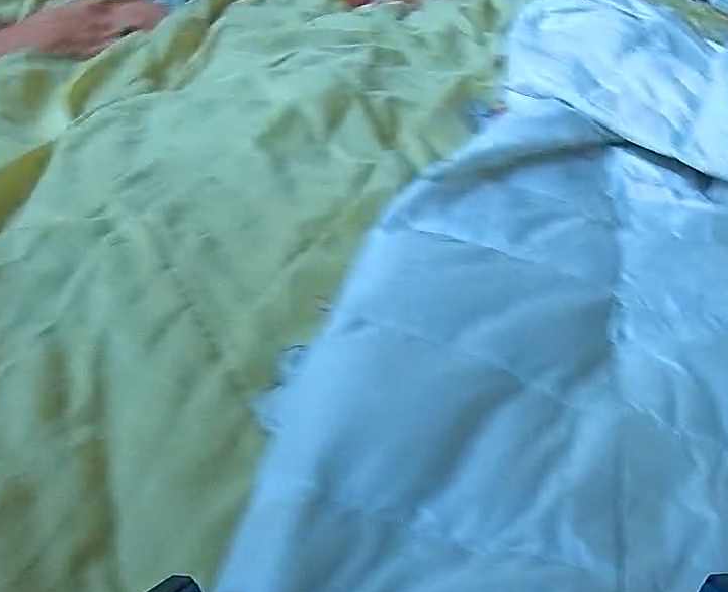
- Now determine: the spot at (x=660, y=578) or the spot at (x=657, y=115), which is farther from the camera?
- The spot at (x=657, y=115)
- The spot at (x=29, y=569): less than 7 centimetres from camera?
- No
- Next: depth of the spot at (x=695, y=83) minus depth of the spot at (x=560, y=381). In cm, please.
- 15.9 centimetres
